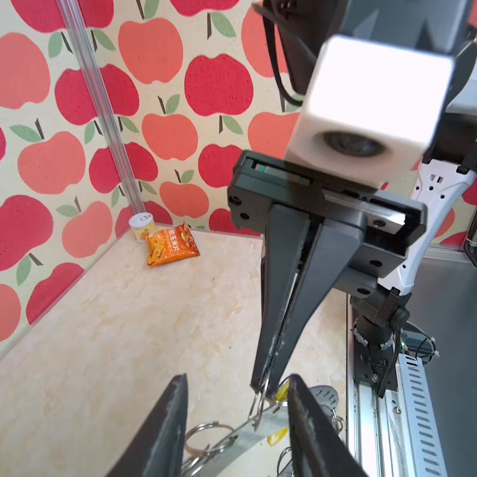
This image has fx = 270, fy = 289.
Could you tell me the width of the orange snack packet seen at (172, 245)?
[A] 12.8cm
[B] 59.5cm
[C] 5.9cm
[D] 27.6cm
A
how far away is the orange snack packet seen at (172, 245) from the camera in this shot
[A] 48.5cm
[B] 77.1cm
B
